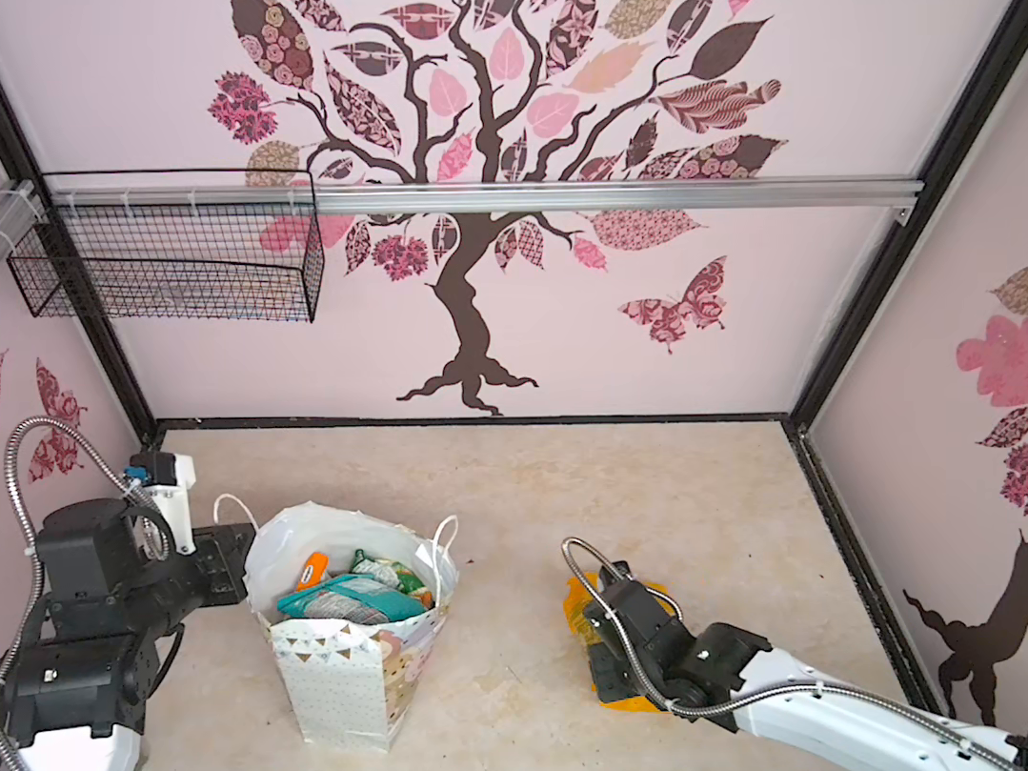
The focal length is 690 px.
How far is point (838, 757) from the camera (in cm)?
51.9
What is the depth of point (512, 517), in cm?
110.8
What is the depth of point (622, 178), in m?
0.954
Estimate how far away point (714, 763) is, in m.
0.853
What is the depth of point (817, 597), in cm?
102.1
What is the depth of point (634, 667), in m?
0.633
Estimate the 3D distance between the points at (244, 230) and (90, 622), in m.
0.639
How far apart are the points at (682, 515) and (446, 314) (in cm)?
49.9
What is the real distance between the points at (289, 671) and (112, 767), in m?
0.301
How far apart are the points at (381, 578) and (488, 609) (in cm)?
19.1
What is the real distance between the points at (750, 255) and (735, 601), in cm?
52.9
